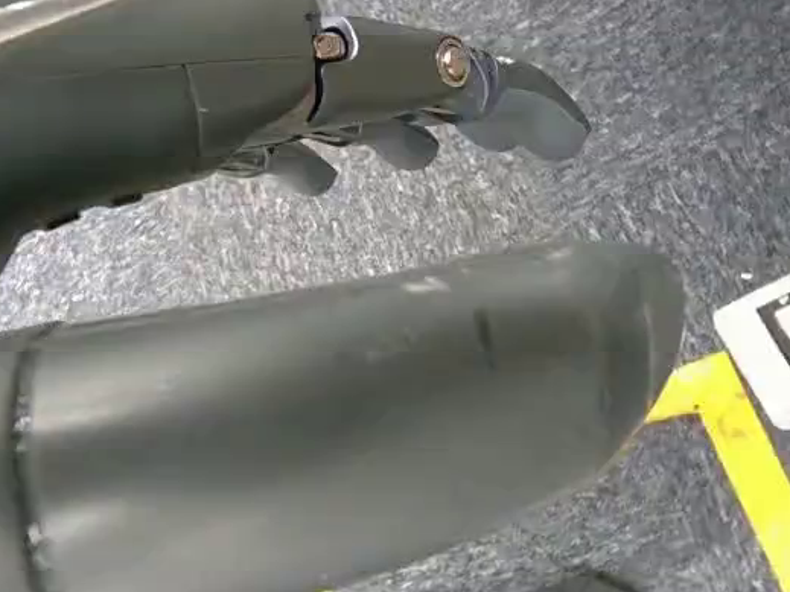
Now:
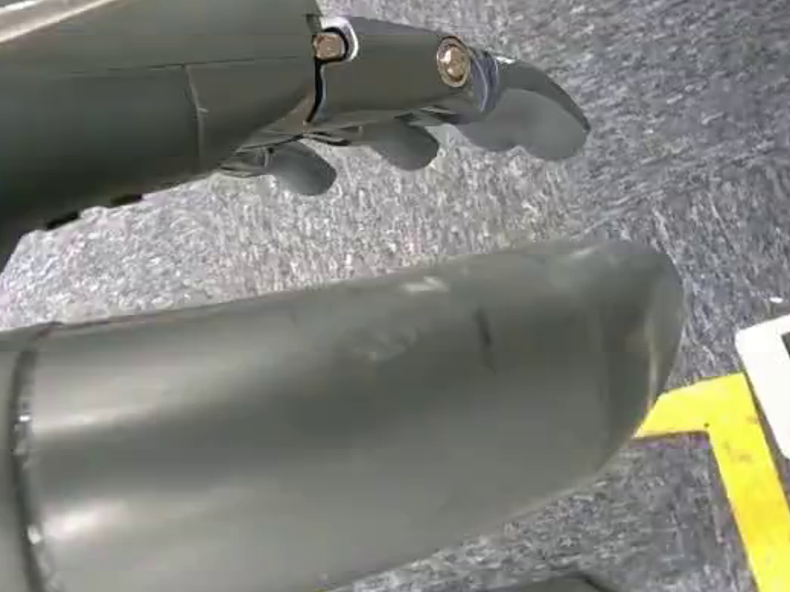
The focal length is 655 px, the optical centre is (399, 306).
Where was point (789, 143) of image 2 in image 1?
[738, 126]
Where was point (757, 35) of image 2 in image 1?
[693, 29]
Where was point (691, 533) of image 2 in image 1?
[697, 516]
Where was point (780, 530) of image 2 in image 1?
[782, 501]
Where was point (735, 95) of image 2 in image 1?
[681, 86]
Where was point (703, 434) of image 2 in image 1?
[695, 416]
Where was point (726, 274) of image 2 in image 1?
[696, 258]
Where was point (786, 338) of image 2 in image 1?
[761, 312]
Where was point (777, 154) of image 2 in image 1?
[728, 137]
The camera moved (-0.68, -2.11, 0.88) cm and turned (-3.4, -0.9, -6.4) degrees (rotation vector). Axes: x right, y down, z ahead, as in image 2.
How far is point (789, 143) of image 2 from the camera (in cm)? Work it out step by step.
Same point in image 1: (738, 126)
Lens distortion: small
With the camera's turn undone = (738, 126) rotated by (3.4, 0.9, 6.4) degrees = (778, 123)
Disparity in y = 123 - 143 = -20 px
Pixels from centre = 123 - 306 = -183 px
Depth = (focal length × move down - pixels from centre × move ahead) / disparity = (655 × (-2.11) - (-183) × 0.88) / (-20) = (-1382.05 - (-161.04)) / (-20) = -1221.01 / (-20) = 61.1 cm
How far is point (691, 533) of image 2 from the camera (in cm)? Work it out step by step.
Same point in image 1: (697, 516)
Lens distortion: small
With the camera's turn undone = (697, 516) rotated by (3.4, 0.9, 6.4) degrees = (681, 507)
Disparity in y = 507 - 533 = -26 px
Pixels from centre = 507 - 306 = 201 px
Depth = (focal length × move down - pixels from centre × move ahead) / disparity = (655 × (-2.11) - 201 × 0.88) / (-26) = (-1382.05 - 176.88) / (-26) = -1558.93 / (-26) = 60.0 cm
